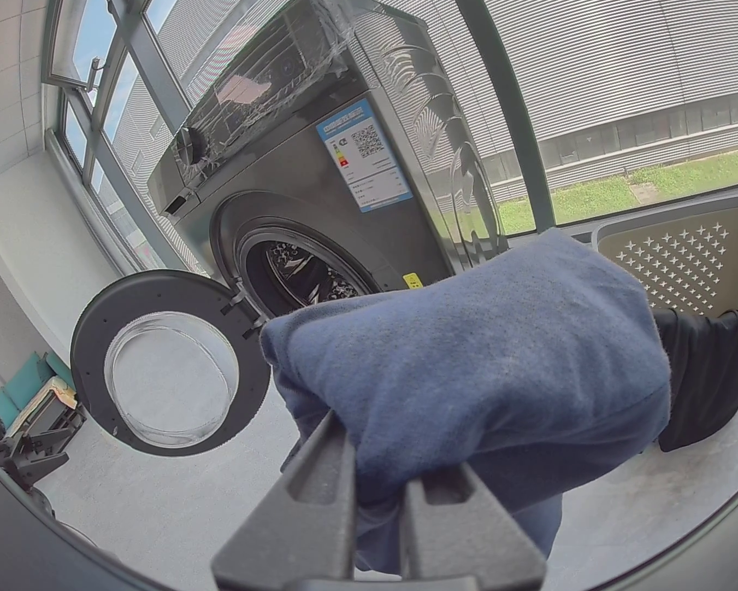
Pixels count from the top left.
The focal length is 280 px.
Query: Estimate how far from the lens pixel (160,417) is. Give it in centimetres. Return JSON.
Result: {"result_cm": 54.7}
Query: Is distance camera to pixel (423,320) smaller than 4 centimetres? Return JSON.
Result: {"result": false}
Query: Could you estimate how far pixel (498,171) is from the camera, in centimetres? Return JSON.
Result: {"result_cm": 88.6}
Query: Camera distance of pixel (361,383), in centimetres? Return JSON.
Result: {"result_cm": 7.7}
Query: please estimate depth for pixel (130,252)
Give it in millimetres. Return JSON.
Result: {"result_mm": 2977}
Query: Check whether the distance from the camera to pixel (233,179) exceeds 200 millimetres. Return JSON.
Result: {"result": true}
